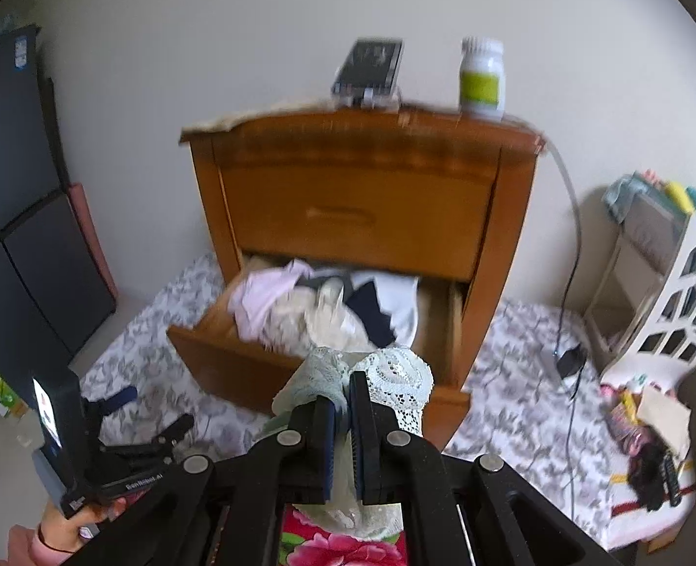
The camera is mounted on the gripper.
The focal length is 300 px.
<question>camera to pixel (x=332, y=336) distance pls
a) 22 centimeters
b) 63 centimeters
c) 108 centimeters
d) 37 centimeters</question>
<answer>d</answer>
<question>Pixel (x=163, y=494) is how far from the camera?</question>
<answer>5 centimeters</answer>
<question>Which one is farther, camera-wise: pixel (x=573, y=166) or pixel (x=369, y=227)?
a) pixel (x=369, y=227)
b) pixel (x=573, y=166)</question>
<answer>b</answer>
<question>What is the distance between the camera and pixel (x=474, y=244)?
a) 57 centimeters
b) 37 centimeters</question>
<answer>b</answer>
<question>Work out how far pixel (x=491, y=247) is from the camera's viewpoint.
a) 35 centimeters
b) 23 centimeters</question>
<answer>a</answer>
